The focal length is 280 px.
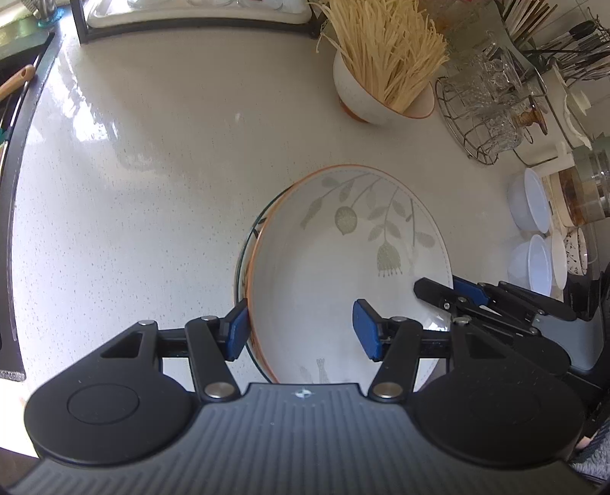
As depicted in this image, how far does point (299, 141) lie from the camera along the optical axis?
0.26 m

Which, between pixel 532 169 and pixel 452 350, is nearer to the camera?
pixel 452 350

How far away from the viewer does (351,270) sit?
21.0cm

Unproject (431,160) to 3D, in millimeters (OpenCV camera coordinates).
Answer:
(162, -100, 329)

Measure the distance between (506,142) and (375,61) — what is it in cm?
23.7

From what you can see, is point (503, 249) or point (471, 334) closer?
point (471, 334)

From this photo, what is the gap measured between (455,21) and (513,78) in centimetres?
17.0

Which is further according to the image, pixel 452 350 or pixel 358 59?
pixel 358 59

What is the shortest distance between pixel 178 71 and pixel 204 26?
0.268ft

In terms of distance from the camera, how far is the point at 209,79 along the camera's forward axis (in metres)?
0.23

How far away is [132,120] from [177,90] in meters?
0.05

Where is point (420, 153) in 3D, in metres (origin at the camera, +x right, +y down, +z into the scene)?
(0.144, -0.107, 0.323)

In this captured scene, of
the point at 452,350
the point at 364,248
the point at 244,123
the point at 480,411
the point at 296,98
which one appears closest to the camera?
the point at 480,411

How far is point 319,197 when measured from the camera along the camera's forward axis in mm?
183

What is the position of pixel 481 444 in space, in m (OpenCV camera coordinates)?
(0.034, 0.040, 0.036)

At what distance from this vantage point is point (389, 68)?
23.3 centimetres

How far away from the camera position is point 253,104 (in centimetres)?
24.7

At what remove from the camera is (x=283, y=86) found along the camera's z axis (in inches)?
10.39

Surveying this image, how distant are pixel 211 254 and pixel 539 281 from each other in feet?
1.64

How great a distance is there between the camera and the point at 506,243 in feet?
1.23

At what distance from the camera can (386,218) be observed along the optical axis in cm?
21.0

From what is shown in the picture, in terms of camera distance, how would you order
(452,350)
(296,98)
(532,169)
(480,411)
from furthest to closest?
(532,169), (296,98), (452,350), (480,411)
